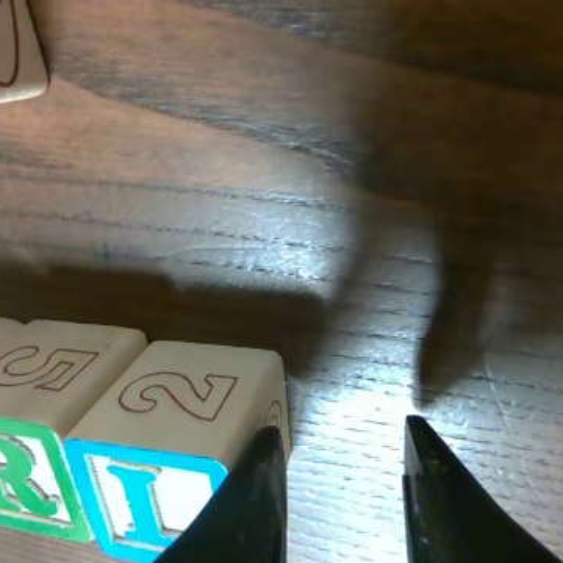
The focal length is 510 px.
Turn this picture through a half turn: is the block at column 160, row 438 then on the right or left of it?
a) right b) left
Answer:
a
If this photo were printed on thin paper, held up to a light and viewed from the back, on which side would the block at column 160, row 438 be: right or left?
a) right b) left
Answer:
a
